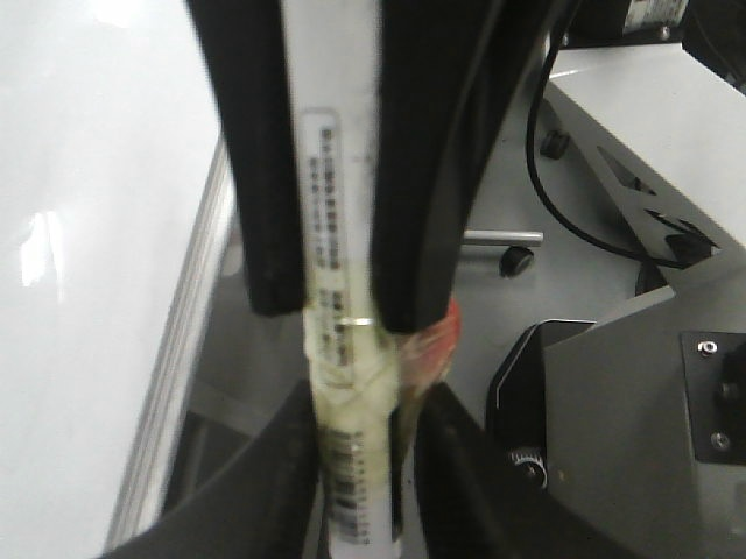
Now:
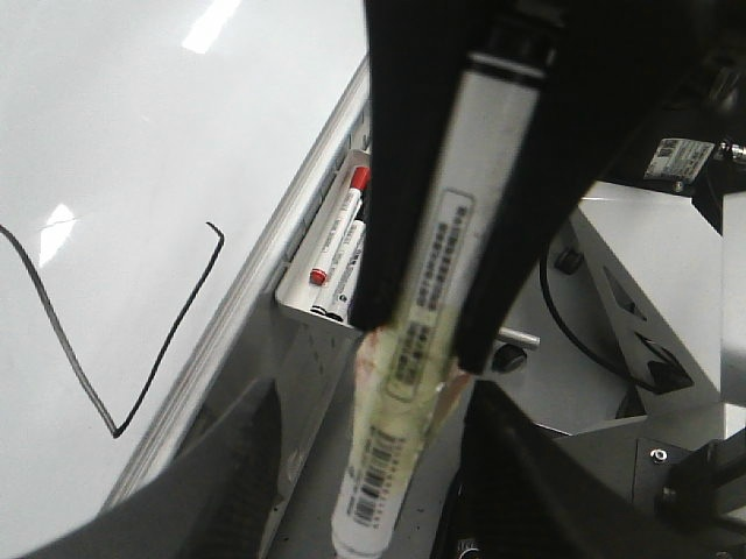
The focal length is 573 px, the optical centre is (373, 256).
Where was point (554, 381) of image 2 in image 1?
[566, 272]
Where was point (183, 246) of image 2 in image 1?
[103, 259]
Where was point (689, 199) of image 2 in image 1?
[679, 45]
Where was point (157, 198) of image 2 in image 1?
[52, 210]
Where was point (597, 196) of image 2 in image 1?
[571, 68]
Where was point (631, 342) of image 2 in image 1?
[642, 220]
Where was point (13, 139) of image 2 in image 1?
out of view
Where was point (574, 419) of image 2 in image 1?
[594, 304]
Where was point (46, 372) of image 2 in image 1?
out of view
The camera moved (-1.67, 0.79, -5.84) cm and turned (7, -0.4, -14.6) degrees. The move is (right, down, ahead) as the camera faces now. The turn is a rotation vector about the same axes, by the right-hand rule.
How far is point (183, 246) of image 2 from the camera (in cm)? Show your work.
Match in image 1: (103, 259)
Lens distortion: small
With the camera's turn undone = (103, 259) rotated by (-7, 0.4, 14.6) degrees = (107, 261)
Parallax in x = 107 - 183 = -76 px
Pixels from centre = 107 - 373 = -266 px
Depth = (focal length * move right - pixels from centre * move ahead) / parallax = (573 * (-1.67) - (-266) * (-5.84)) / (-76) = (-956.91 - 1553.44) / (-76) = -2510.35 / (-76) = 33.0 cm
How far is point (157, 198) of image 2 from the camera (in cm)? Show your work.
Match in image 1: (52, 210)
Lens distortion: small
With the camera's turn undone = (52, 210) rotated by (-7, 0.4, 14.6) degrees = (73, 202)
Parallax in x = 73 - 157 = -84 px
Pixels from centre = 73 - 373 = -300 px
Depth = (focal length * move right - pixels from centre * move ahead) / parallax = (573 * (-1.67) - (-300) * (-5.84)) / (-84) = (-956.91 - 1752) / (-84) = -2708.91 / (-84) = 32.2 cm
